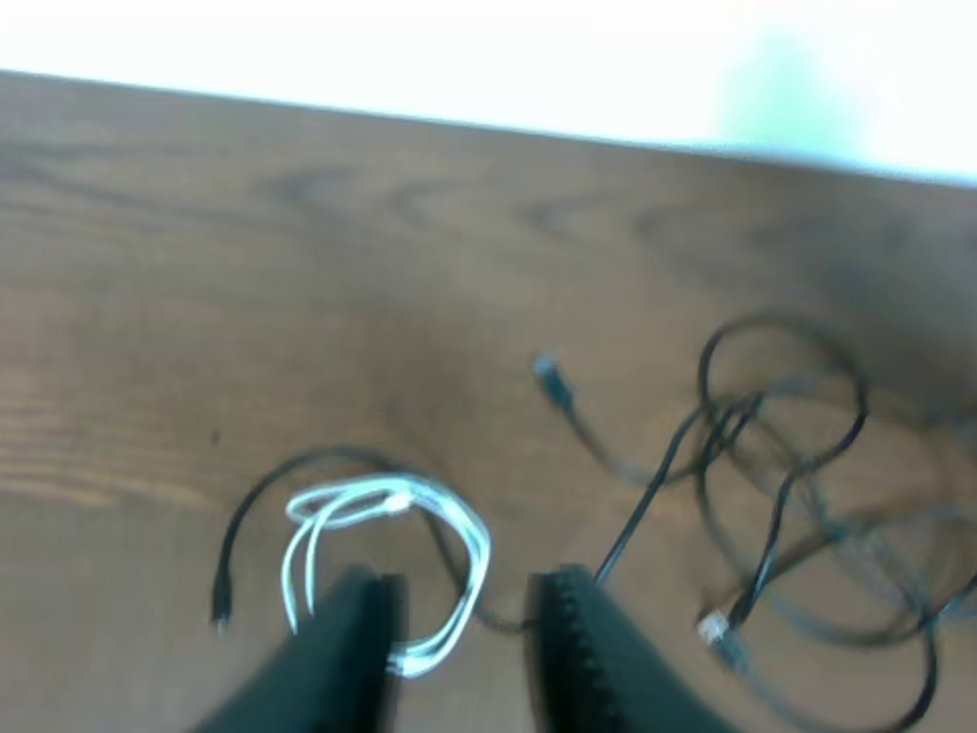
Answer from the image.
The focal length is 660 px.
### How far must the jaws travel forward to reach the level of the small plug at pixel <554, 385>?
0.343m

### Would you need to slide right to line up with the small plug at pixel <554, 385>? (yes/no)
yes

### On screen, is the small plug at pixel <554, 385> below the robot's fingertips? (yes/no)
no

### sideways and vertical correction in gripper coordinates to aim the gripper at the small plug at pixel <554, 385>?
right 0.062m; down 0.145m

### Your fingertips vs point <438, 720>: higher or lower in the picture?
higher

